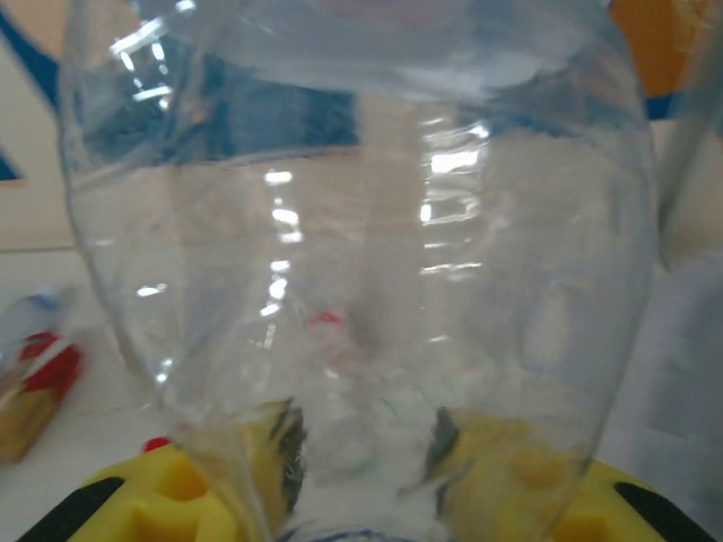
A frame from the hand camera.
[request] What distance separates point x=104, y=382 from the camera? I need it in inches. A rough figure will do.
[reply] 22 inches.
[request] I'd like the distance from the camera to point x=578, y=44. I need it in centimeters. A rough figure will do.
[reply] 47 centimeters.
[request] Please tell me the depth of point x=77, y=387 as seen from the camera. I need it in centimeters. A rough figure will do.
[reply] 55 centimeters.
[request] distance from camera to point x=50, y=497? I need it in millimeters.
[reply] 454 millimeters.
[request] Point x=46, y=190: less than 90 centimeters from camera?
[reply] Yes.
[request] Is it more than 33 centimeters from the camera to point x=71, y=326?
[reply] Yes.
